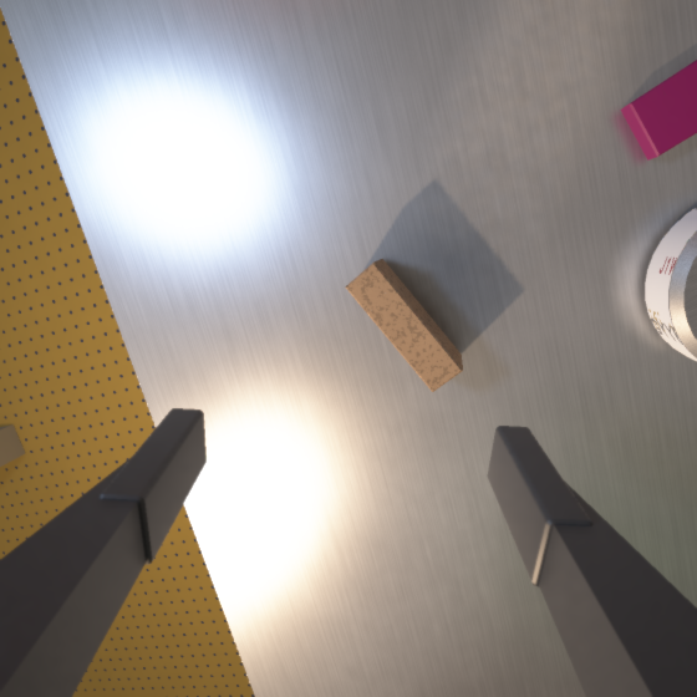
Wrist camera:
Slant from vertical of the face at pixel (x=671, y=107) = 90 degrees
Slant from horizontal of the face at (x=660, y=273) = 90 degrees
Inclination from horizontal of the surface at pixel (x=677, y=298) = 44 degrees
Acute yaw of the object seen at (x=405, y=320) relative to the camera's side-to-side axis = 49 degrees
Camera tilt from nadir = 18 degrees
